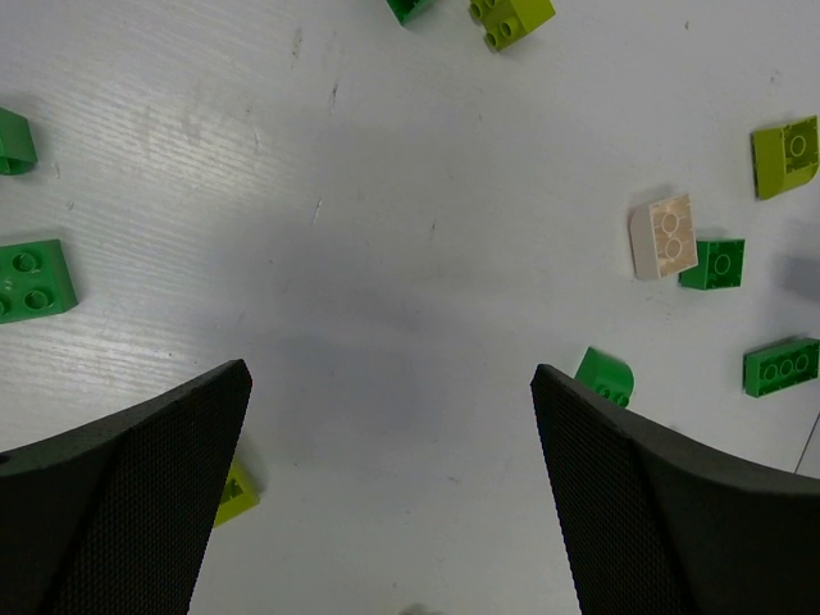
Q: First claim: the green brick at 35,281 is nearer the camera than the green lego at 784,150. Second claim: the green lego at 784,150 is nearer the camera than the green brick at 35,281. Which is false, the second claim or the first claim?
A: the second claim
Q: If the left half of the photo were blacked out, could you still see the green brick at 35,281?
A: no
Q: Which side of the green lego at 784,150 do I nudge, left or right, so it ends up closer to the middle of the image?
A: right
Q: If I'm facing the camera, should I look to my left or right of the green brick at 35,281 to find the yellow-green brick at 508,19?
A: left
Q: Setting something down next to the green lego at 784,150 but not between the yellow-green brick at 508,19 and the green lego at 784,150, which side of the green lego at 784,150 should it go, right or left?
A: right
